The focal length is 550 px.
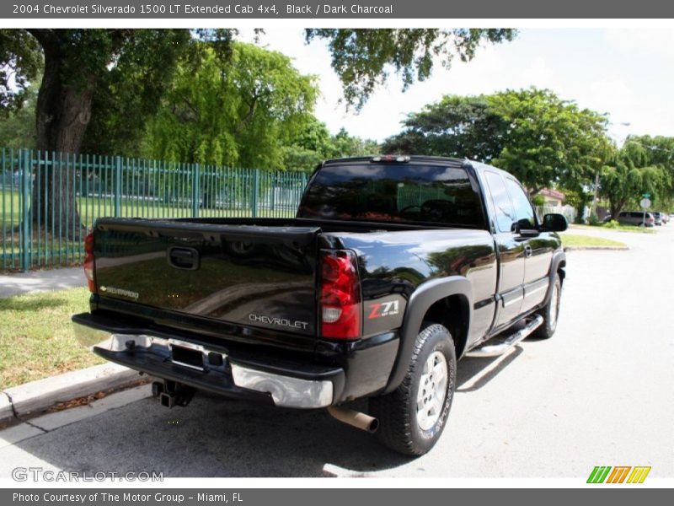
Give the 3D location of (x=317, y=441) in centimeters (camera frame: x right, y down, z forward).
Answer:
(-13, 127, 369)

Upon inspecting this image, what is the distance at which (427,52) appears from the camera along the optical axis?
14.3 meters

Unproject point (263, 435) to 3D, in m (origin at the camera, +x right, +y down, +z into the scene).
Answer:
(-0.50, 1.25, 3.74)

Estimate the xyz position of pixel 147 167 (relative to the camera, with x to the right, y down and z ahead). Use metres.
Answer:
(-3.96, -1.79, 11.44)

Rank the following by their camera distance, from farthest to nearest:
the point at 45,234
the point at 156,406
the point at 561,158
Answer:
the point at 561,158
the point at 45,234
the point at 156,406

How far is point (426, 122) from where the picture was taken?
42.0 m

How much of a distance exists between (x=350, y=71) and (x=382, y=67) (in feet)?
2.83

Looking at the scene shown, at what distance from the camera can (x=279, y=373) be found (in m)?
2.67

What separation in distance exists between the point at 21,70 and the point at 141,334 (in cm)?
1619

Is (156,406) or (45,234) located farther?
(45,234)

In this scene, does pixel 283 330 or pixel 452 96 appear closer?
pixel 283 330

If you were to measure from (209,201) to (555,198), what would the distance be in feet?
236

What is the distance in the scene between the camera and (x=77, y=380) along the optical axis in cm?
421

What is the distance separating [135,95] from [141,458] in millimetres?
14115

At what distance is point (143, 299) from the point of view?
11.3 feet

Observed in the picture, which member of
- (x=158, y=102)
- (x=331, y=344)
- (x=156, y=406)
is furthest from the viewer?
(x=158, y=102)

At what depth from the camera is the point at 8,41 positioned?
1330 cm

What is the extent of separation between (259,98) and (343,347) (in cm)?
3528

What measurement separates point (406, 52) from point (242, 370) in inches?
508

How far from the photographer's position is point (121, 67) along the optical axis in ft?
42.6

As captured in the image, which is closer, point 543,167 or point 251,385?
point 251,385

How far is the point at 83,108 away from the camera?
13.1 metres

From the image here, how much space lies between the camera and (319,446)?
362cm
